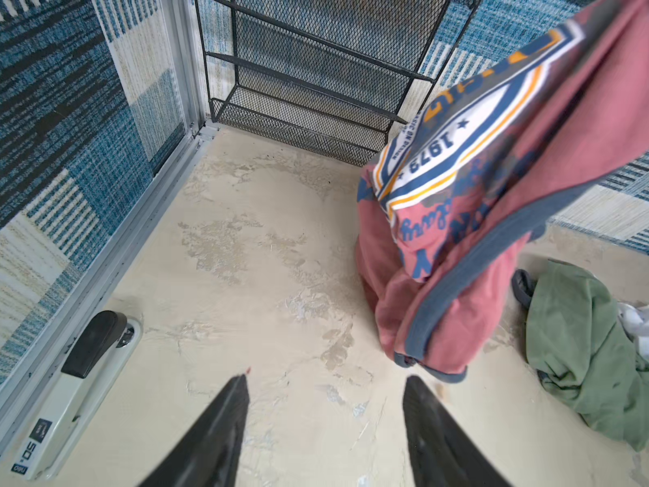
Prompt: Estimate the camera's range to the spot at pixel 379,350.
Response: 41.4 cm

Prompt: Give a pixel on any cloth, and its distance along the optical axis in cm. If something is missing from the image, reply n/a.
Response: 541,147, 17.3 cm

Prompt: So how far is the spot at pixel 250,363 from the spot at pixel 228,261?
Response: 14.9 cm

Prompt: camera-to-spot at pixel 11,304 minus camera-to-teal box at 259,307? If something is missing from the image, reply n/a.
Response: n/a

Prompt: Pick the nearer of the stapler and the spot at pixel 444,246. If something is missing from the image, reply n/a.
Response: The spot at pixel 444,246

